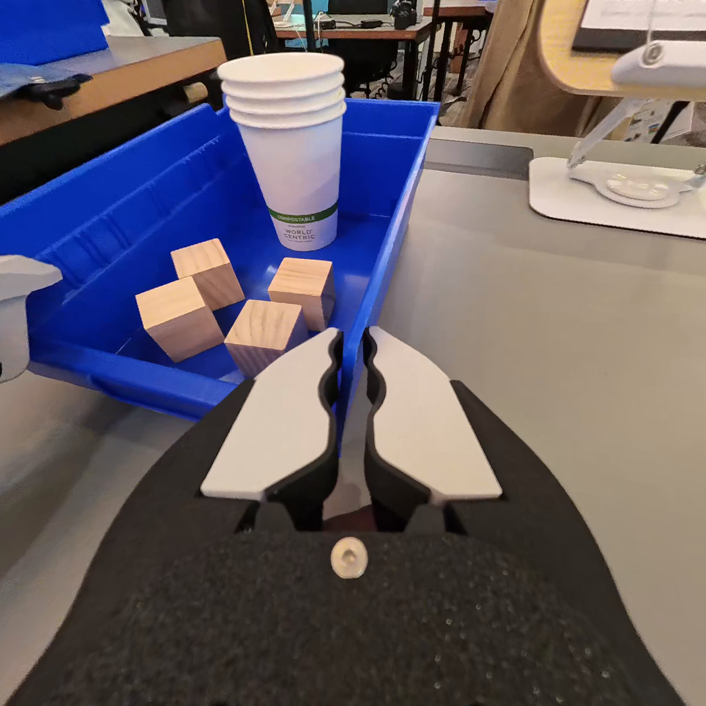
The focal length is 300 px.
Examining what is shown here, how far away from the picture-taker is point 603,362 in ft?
0.700

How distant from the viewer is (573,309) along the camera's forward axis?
0.246 meters

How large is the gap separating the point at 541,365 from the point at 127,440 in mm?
283

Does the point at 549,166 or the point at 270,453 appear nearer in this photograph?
the point at 270,453

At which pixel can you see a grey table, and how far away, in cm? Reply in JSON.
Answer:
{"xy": [534, 344], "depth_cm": 22.5}

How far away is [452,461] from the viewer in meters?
0.070

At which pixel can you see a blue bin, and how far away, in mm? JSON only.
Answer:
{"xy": [114, 214], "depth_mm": 211}

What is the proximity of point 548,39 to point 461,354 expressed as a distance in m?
0.257

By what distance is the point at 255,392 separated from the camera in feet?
0.291

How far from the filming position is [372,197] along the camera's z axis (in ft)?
1.035

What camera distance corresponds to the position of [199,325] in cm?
20.6

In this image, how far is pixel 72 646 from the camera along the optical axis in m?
0.043

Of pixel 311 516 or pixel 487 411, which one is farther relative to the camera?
pixel 311 516

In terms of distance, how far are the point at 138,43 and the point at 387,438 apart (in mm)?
827

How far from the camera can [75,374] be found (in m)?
0.156

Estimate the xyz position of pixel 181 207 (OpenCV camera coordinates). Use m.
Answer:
(-0.151, -0.128, 0.261)

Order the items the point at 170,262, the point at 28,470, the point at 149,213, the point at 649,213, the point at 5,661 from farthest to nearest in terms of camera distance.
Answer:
the point at 649,213, the point at 170,262, the point at 149,213, the point at 28,470, the point at 5,661

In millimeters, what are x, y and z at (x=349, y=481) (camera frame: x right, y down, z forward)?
(-2, 73, 169)

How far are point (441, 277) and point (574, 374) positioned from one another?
131mm
